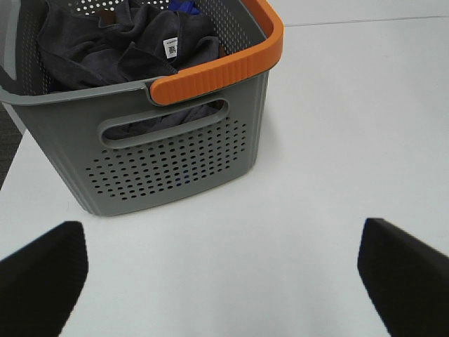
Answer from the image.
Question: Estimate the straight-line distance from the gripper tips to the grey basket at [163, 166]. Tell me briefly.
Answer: About 0.247 metres from the grey basket at [163, 166].

